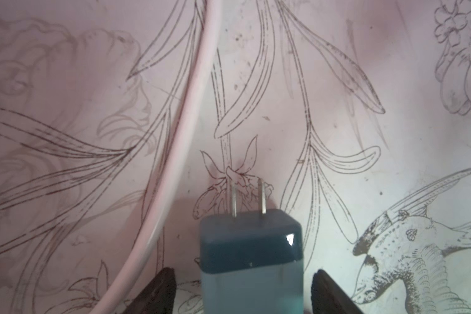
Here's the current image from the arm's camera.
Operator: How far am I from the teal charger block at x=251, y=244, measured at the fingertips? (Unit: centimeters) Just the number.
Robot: 2.8
